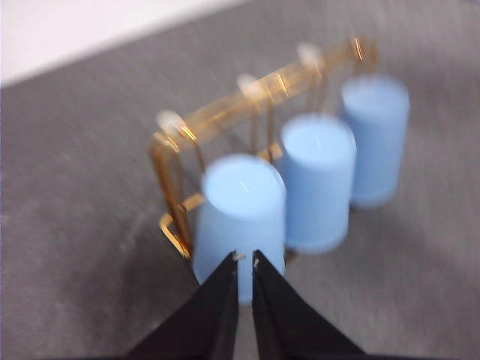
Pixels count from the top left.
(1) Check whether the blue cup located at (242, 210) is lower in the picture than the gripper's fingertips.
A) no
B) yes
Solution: A
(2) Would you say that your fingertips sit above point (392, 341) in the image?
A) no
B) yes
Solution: B
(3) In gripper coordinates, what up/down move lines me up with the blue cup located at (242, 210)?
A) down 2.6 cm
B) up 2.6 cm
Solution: A
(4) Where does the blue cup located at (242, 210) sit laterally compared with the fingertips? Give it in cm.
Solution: Left 0.3 cm.
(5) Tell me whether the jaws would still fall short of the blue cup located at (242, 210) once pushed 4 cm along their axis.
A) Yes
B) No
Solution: A
